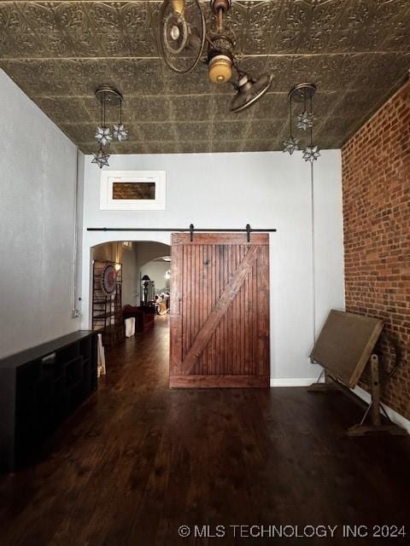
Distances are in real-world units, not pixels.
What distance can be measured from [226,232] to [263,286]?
915 mm

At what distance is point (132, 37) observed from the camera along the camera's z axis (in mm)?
2221

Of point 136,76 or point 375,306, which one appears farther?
point 375,306

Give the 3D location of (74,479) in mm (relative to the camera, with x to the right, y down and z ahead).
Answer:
(-958, 1517, 2166)

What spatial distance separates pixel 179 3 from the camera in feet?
5.34

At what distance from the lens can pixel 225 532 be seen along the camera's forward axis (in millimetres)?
1701

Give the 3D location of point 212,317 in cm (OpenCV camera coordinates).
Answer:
(10, 63, 411)

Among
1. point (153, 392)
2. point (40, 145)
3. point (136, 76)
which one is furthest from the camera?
point (153, 392)

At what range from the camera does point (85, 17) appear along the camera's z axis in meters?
2.08

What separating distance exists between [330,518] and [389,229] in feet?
8.53

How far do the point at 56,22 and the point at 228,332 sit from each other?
3575mm

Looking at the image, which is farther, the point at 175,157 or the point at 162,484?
the point at 175,157

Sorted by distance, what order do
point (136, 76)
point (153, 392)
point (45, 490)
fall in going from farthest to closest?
point (153, 392) > point (136, 76) > point (45, 490)

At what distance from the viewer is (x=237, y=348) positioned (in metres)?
4.09

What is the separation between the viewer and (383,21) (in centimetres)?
209

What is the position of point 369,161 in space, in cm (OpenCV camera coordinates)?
(192, -130, 343)

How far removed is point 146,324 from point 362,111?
7.42 m

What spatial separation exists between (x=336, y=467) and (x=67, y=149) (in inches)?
176

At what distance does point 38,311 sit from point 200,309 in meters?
1.98

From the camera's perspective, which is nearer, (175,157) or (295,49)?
(295,49)

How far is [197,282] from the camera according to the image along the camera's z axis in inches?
163

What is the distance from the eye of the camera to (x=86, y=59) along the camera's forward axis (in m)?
2.46

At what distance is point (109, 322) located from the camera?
7.48 meters
